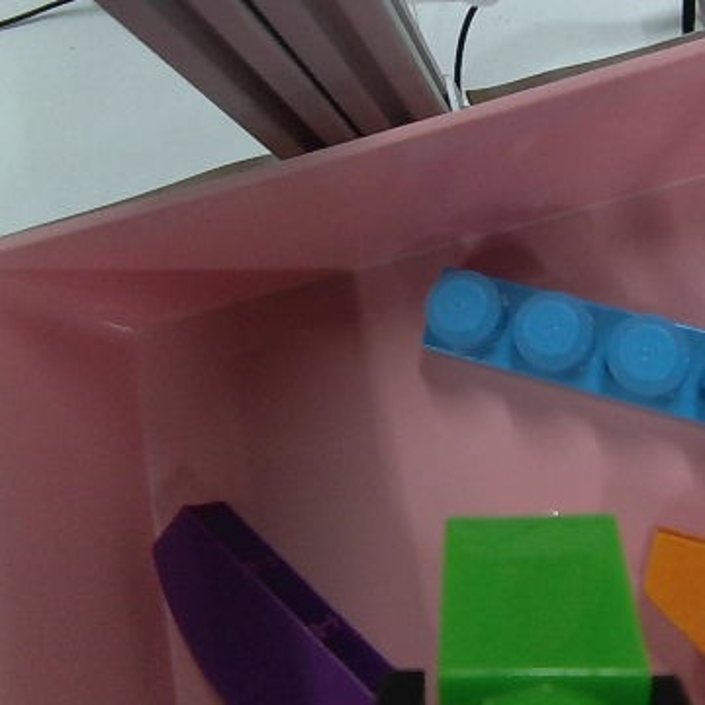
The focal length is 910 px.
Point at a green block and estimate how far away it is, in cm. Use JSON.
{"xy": [539, 611], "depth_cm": 14.5}
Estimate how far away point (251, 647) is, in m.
0.31
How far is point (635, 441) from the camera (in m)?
0.33
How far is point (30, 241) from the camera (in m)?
0.28
